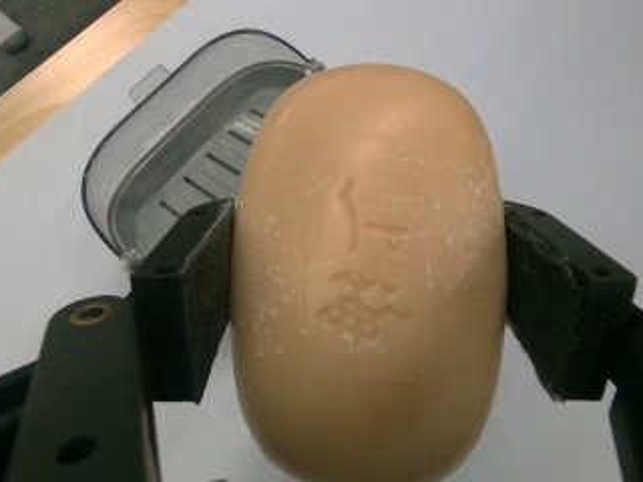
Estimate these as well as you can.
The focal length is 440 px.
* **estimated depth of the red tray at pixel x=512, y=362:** Can't see any red tray.
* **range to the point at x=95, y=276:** 23.2 cm.
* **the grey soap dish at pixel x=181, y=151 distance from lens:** 21.9 cm.
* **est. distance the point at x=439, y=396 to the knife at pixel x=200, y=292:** Knife not visible.
